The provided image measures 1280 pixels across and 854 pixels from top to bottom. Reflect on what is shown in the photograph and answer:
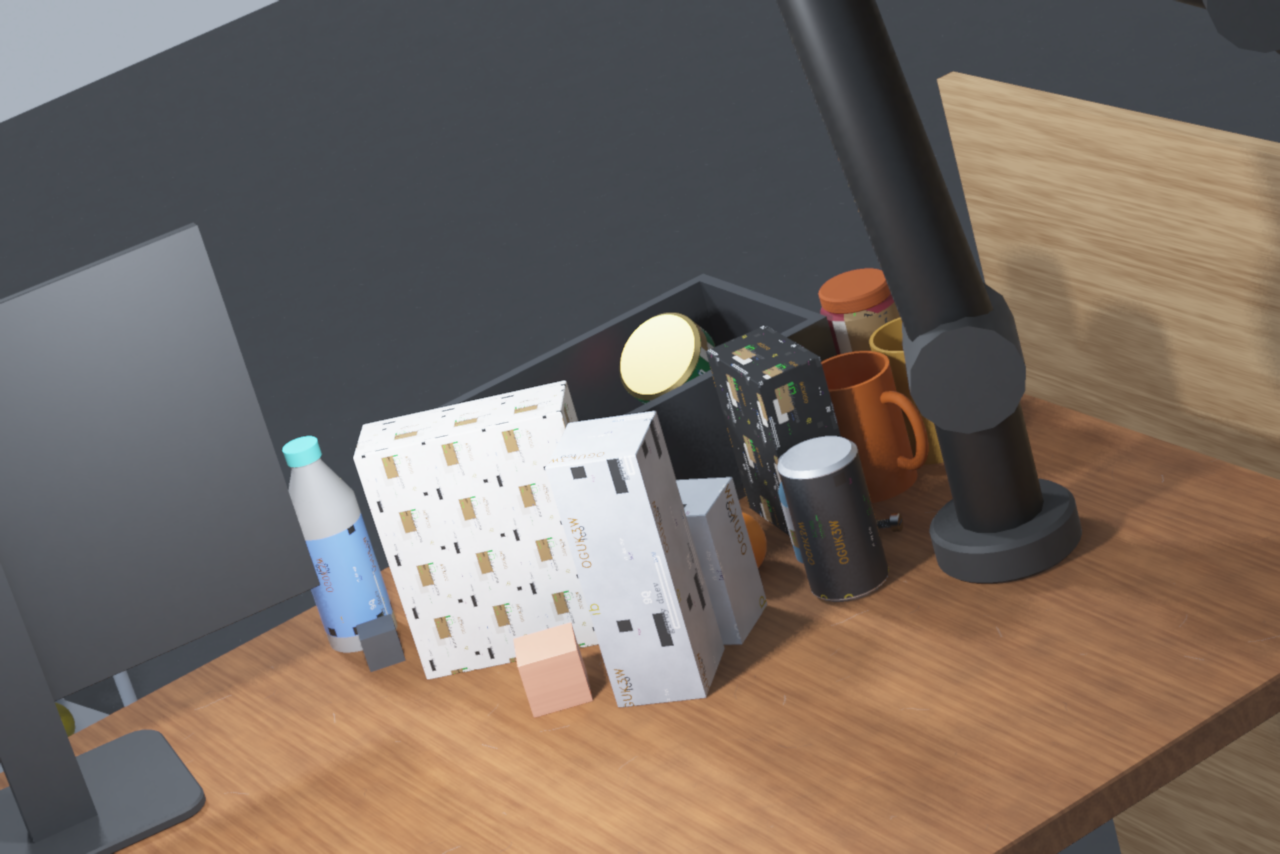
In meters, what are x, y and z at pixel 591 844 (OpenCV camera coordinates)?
(-0.036, 0.310, 2.463)

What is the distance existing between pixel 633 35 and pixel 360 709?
159.79 inches

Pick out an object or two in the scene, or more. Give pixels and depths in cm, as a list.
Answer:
- can (664,356): 293.4 cm
- cube (380,642): 279.6 cm

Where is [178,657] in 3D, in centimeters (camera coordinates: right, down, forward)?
(-65.0, 32.5, 467.2)

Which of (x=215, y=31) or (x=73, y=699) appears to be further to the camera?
(x=215, y=31)

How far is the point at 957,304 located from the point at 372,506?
0.51 meters

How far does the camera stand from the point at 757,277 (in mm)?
5367

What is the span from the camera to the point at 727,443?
9.498 ft

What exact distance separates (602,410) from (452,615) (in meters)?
0.37

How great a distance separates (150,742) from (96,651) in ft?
0.44

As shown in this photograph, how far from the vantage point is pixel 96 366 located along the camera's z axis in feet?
8.53

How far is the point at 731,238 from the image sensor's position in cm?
554.9

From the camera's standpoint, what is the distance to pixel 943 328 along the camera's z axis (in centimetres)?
257.7

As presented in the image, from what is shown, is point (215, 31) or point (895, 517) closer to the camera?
point (895, 517)

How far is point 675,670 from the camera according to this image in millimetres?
2609

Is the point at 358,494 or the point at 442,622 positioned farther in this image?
the point at 358,494

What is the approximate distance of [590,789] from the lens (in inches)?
99.81

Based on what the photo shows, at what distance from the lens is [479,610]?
2734mm
